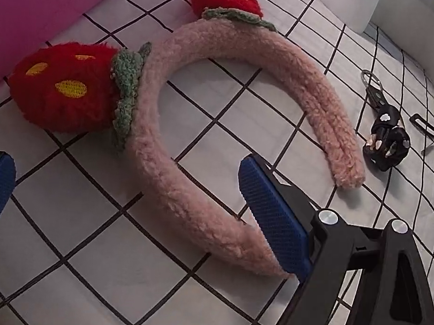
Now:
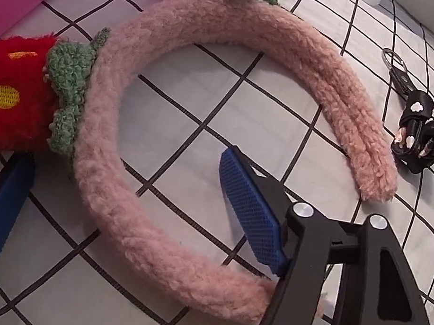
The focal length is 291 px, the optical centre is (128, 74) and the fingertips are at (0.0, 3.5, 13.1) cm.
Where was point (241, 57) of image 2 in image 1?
[244, 71]
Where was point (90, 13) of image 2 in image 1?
[124, 27]
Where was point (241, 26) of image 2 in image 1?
[246, 46]
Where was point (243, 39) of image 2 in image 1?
[246, 56]
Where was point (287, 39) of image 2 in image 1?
[281, 59]
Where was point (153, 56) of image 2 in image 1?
[179, 65]
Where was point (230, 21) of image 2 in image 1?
[238, 42]
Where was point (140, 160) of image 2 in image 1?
[168, 142]
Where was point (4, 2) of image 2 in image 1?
[52, 11]
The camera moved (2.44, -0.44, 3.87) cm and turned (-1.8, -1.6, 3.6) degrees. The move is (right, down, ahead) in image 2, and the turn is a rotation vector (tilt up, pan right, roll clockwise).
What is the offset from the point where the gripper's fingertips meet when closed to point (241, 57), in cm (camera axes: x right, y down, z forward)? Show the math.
Same point in image 1: (244, 71)
Lens distortion: too large to triangulate
Depth by eye ~ 15.7 cm
Right of the camera ~ 6.5 cm
Down from the camera ~ -0.9 cm
From the fingertips = (right, down, depth) - fingertips = (6.5, -0.9, 15.7) - (0.0, 3.5, 13.1) = (6.5, -4.4, 2.6) cm
Is that point where the fingertips would close? no
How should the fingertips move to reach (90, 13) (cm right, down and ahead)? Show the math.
Same point in image 1: (124, 27)
Lens distortion: small
Without the rotation = (124, 27) rotated by (1.8, 1.6, -3.6) degrees = (129, 18)
Parallax in x = 129 - 90 = 39 px
Pixels from centre = 129 - 128 = 1 px
Depth = (focal length * move right - pixels from centre * move ahead) / parallax = (291 * 2.44 - 1 * 3.87) / 39 = (710.04 - 3.87) / 39 = 706.17 / 39 = 18.1 cm
Right of the camera = (x - centre x) * depth / focal length = (90 - 128) * 18.1 / 291 = -2.4 cm
Down from the camera = (y - centre y) * depth / focal length = (13 - 74) * 18.1 / 291 = -3.8 cm
From the fingertips = (right, down, depth) - fingertips = (-2.4, -3.8, 18.1) - (0.0, 3.5, 13.1) = (-2.4, -7.3, 5.0) cm
Is that point where the fingertips would close? no
